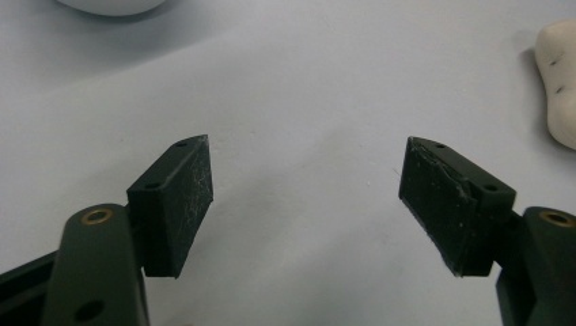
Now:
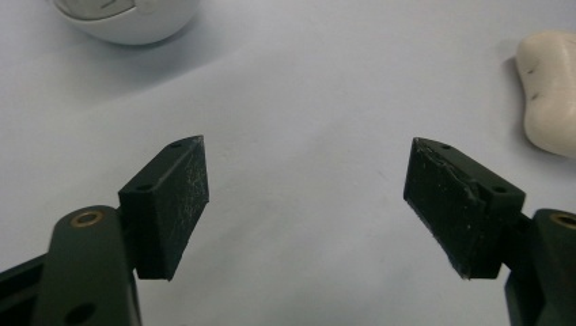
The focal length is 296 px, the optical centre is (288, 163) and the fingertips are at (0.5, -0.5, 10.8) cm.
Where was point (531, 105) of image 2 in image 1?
[556, 99]
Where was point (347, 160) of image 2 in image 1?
[357, 156]
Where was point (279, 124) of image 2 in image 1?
[280, 113]
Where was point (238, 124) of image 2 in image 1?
[233, 112]
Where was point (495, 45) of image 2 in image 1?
[510, 35]
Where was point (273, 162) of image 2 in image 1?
[274, 157]
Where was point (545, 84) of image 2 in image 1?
[571, 76]
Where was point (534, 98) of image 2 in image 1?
[559, 91]
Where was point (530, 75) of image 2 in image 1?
[553, 67]
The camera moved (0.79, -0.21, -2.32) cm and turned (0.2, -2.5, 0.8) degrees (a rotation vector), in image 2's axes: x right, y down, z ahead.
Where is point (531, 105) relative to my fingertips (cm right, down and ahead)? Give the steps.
Match in image 1: (556, 99)
Lens distortion: small
With the camera's turn undone = (556, 99) rotated by (-0.2, 2.5, -0.8) degrees = (579, 93)
Parallax in x = 579 − 531 = 48 px
Pixels from centre = 579 − 288 = 291 px
Depth = (focal length × move right − pixels from centre × move ahead) / parallax = (296 × 0.79 − 291 × (-2.32)) / 48 = (233.84 − (-675.12)) / 48 = 908.96 / 48 = 18.9 cm
Right of the camera ≈ 15.8 cm
Down from the camera ≈ -3.8 cm
From the fingertips = (right, down, depth) − fingertips = (15.8, -3.8, 18.9) − (0.5, -0.5, 10.8) = (15.3, -3.3, 8.1) cm
Would closing now pinch that exact spot? no
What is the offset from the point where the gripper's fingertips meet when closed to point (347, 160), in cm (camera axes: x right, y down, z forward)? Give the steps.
Match in image 1: (357, 156)
Lens distortion: small
With the camera's turn undone = (357, 156) rotated by (-0.2, 2.5, -0.8) degrees = (371, 156)
Parallax in x = 371 − 347 = 24 px
Pixels from centre = 371 − 288 = 83 px
Depth = (focal length × move right − pixels from centre × move ahead) / parallax = (296 × 0.79 − 83 × (-2.32)) / 24 = (233.84 − (-192.56)) / 24 = 426.4 / 24 = 17.8 cm
Right of the camera = (x − centre x) × depth / focal length = (347 − 288) × 17.8 / 296 = 3.5 cm
Down from the camera = (y − centre y) × depth / focal length = (160 − 163) × 17.8 / 296 = -0.2 cm
From the fingertips = (right, down, depth) − fingertips = (3.5, -0.2, 17.8) − (0.5, -0.5, 10.8) = (3.0, 0.3, 7.0) cm
Would closing now pinch that exact spot? no
